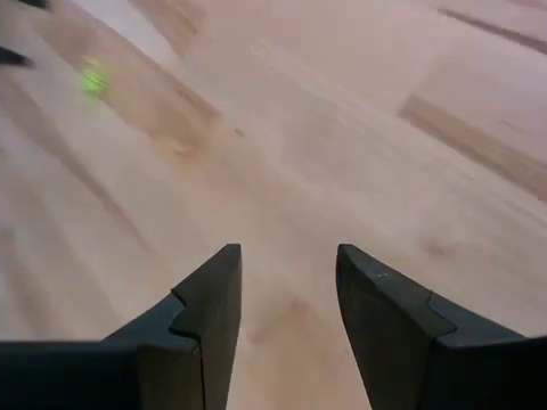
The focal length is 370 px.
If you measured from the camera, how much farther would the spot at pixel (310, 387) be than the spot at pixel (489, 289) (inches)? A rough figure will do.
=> 1 inch
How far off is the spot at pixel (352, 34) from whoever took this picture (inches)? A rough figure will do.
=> 7 inches
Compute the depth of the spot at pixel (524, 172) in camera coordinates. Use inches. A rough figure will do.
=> 5 inches
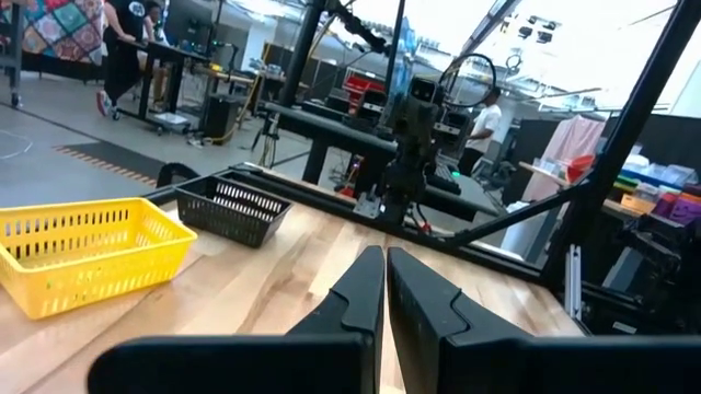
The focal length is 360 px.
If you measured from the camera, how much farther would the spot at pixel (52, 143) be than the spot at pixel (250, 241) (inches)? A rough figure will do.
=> 94 inches
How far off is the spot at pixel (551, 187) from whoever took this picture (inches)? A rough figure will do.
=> 121 inches
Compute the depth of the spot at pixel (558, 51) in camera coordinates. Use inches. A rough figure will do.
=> 162 inches
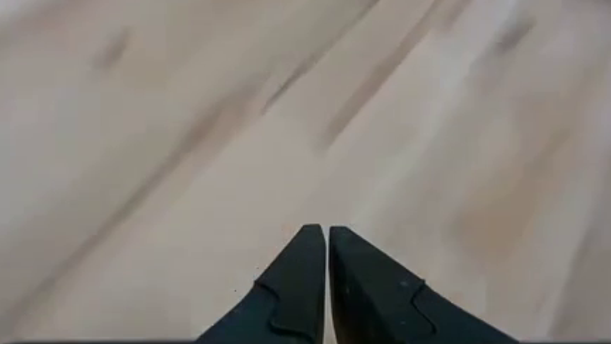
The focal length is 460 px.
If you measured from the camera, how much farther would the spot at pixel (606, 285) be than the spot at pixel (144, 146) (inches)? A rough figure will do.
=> 4 inches
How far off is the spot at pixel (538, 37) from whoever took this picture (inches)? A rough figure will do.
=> 16 inches
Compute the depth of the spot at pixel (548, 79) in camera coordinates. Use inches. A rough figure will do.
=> 16 inches
